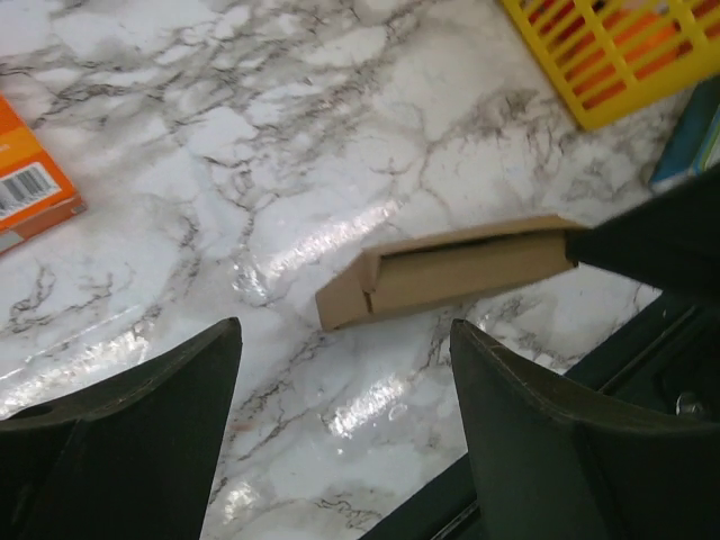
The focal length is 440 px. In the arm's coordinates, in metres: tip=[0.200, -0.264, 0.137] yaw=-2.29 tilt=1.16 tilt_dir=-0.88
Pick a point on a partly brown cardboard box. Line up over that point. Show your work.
Partly brown cardboard box: at (411, 276)
Spot straight below the gripper: (282, 357)
Offset right in the image: about 0.043 m
Offset up in the image: about 0.031 m
Image right, in the arm's axes = (cos(yaw), sin(yaw)) = (cos(-2.29), sin(-2.29)) = (-0.659, -0.752)
Image up, in the arm's axes = (-sin(yaw), cos(yaw)) = (0.752, -0.659)
Move = offset right * image right + offset up * image up = 0.043 * (-0.659, -0.752) + 0.031 * (0.752, -0.659) = (-0.005, -0.053) m
Target = tip + move = (0.200, -0.264) + (-0.005, -0.053) = (0.195, -0.317) m
Length of the move = sqrt((-0.005)^2 + (-0.053)^2) = 0.053 m
Already lined up (within 0.02 m)? 0.053 >= 0.02, so no
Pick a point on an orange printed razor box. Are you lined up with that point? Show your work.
Orange printed razor box: at (38, 197)
Spot straight below the gripper: (282, 357)
Offset right in the image: about -0.128 m
Offset up in the image: about 0.073 m
Image right, in the arm's axes = (cos(yaw), sin(yaw)) = (cos(-2.29), sin(-2.29)) = (-0.659, -0.752)
Image up, in the arm's axes = (-sin(yaw), cos(yaw)) = (0.752, -0.659)
Move = offset right * image right + offset up * image up = -0.128 * (-0.659, -0.752) + 0.073 * (0.752, -0.659) = (0.139, 0.048) m
Target = tip + move = (0.200, -0.264) + (0.139, 0.048) = (0.339, -0.216) m
Length of the move = sqrt(0.139^2 + 0.048^2) = 0.147 m
Lined up (within 0.02 m)? 0.147 >= 0.02, so no
